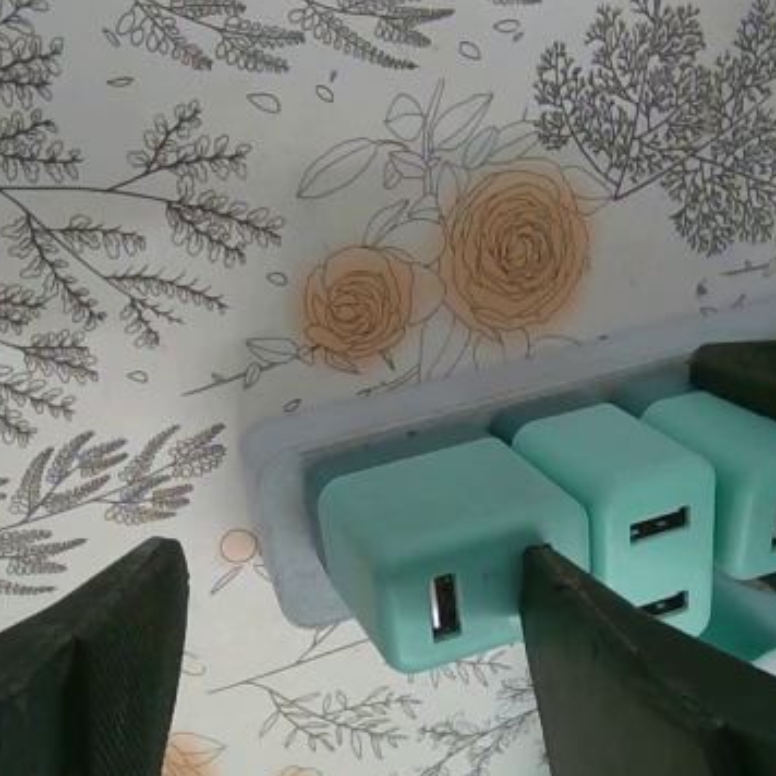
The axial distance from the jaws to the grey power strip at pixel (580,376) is 7.8 cm.
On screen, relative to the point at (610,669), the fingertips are higher.
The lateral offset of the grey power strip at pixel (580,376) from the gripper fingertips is 6.0 cm to the right.
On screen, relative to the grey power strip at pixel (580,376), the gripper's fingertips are lower.
